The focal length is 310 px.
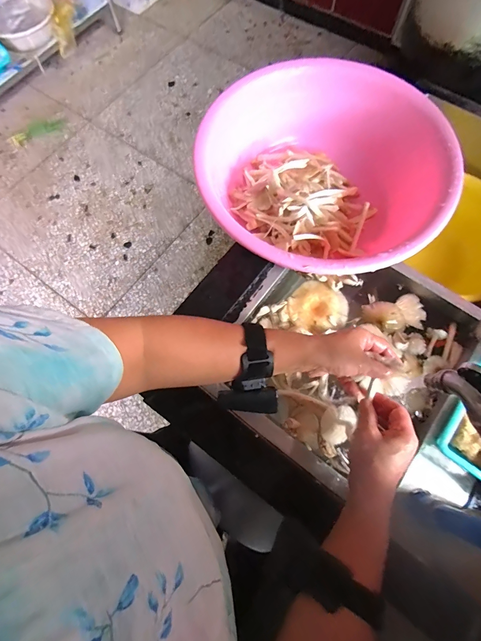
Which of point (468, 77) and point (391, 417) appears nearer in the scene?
point (391, 417)

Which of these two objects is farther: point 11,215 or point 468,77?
point 11,215

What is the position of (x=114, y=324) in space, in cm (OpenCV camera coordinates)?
(-11.3, 0.4, 27.7)

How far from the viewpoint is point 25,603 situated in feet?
0.426

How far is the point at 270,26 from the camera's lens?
6.132ft

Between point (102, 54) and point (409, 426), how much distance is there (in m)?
2.491

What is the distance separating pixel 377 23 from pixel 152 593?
7.856 feet

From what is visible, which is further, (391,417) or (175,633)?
(391,417)

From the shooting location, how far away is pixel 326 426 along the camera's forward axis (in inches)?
17.85

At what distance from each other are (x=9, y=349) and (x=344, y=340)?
0.306m

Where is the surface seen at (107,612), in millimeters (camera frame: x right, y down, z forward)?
(-66, 146, 154)

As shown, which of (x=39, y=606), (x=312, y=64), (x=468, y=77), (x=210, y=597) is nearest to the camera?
(x=39, y=606)

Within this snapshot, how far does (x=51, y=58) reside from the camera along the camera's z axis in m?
1.703

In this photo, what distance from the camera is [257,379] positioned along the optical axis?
35.2 cm

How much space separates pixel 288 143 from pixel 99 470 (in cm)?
58.3

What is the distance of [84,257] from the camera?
1.393 meters

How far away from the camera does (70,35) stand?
5.213 ft

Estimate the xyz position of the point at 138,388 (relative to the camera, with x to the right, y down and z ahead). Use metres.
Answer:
(-0.099, 0.066, 0.299)

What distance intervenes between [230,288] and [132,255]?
1049 mm

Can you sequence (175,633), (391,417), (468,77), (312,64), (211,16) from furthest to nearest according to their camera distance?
(211,16), (468,77), (312,64), (391,417), (175,633)

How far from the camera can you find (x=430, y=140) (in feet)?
1.634

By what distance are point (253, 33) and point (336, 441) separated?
2.392m

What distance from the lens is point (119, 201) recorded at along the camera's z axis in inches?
58.86
